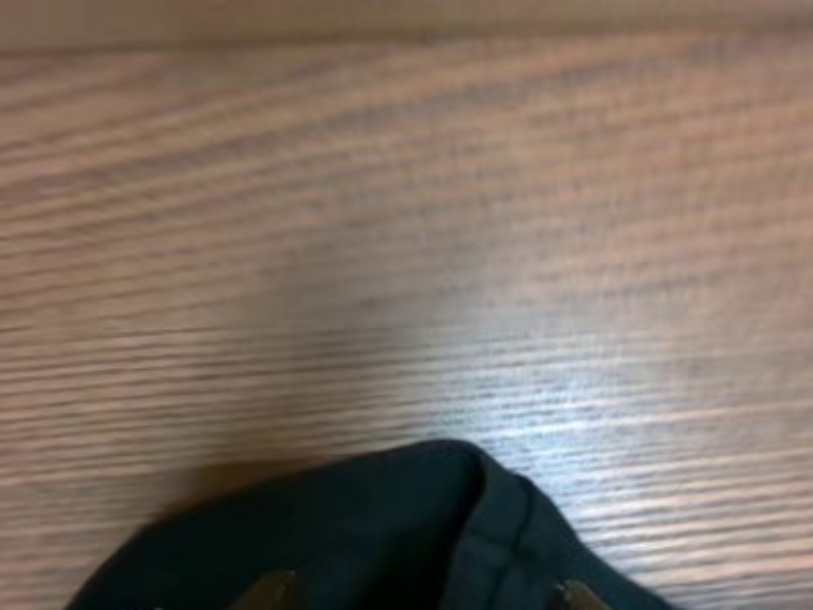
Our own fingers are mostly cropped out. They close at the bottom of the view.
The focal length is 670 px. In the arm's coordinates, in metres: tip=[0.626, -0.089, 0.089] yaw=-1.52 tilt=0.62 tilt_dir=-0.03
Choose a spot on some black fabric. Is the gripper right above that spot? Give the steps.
Black fabric: pixel (429, 545)
Spot straight below the gripper: (407, 546)
Gap right in the image ≈ 0.006 m
Gap up in the image ≈ 0.000 m
Image right, in the arm's axes = (cos(yaw), sin(yaw)) = (cos(-1.52), sin(-1.52)) = (0.051, -0.999)
Image up, in the arm's axes = (-sin(yaw), cos(yaw)) = (0.999, 0.051)
Move = gap right × image right + gap up × image up = 0.006 × (0.051, -0.999) + 0.000 × (0.999, 0.051) = (0.000, -0.006) m
Target = tip + move = (0.626, -0.089) + (0.000, -0.006) = (0.626, -0.095) m
Distance to move = √(0.000² + (-0.006)²) = 0.006 m
Lined up (within 0.02 m)? 0.006 < 0.02, so yes
